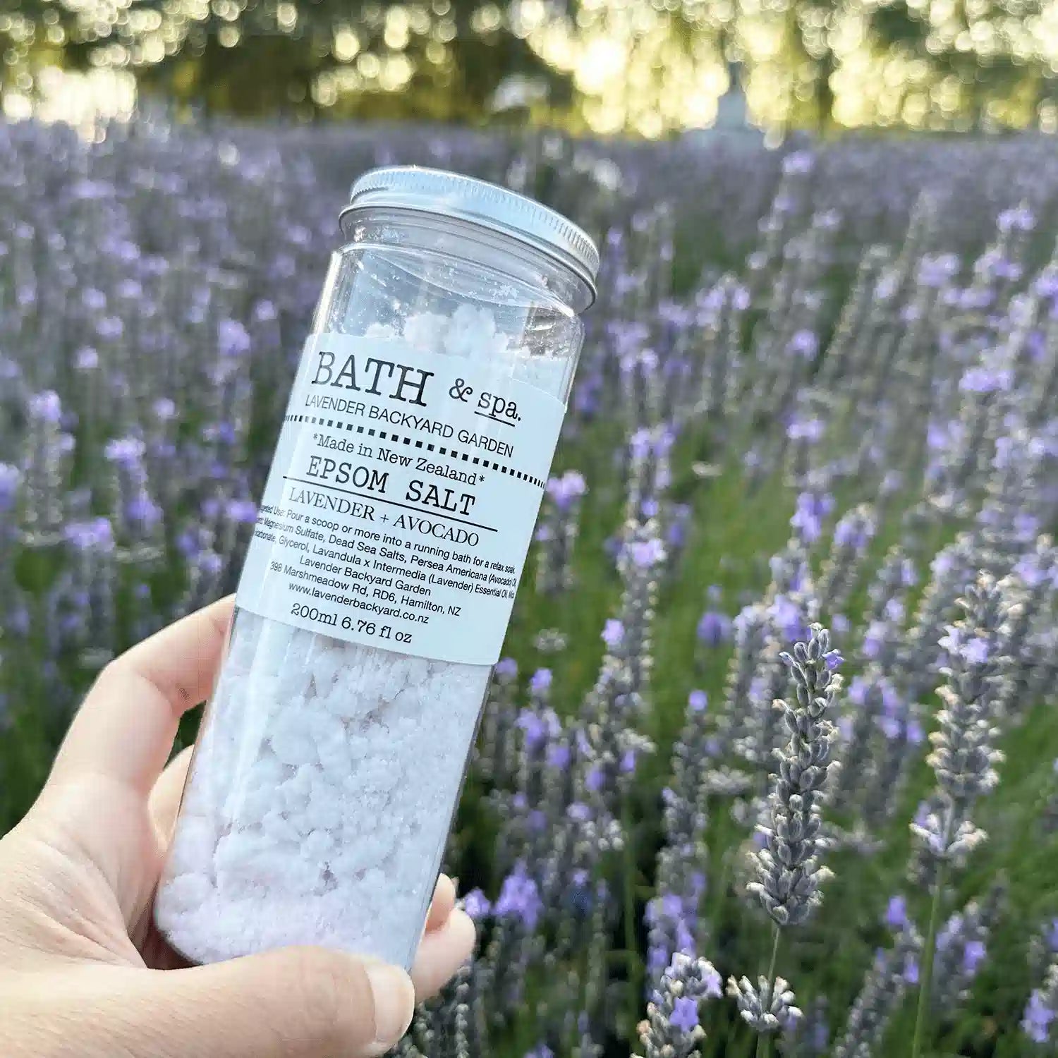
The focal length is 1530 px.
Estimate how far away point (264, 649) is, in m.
0.279
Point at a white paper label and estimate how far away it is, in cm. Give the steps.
Position in the image: (402, 499)
Edge pixels: (351, 641), (453, 359)
Size in pixels = √((453 - 351)² + (641 - 359)²) = 300 px
Real size ≈ 5.4 cm
Depth = focal length × real size / size in pixels = 1530 × 5.4 / 300 = 27.5 cm
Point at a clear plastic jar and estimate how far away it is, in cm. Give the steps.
Position in the image: (377, 575)
Edge pixels: (262, 949), (491, 187)
Size in pixels = √((491 - 262)² + (949 - 187)²) = 796 px
Real size ≈ 14.4 cm
Depth = focal length × real size / size in pixels = 1530 × 14.4 / 796 = 27.7 cm
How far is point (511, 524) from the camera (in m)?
0.282
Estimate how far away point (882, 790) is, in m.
0.400
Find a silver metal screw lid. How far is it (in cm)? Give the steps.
Position in the image: (476, 211)
Edge pixels: (360, 178), (597, 250)
Size in pixels = √((597 - 360)² + (250 - 178)²) = 248 px
Real size ≈ 4.6 cm
Depth = focal length × real size / size in pixels = 1530 × 4.6 / 248 = 28.4 cm
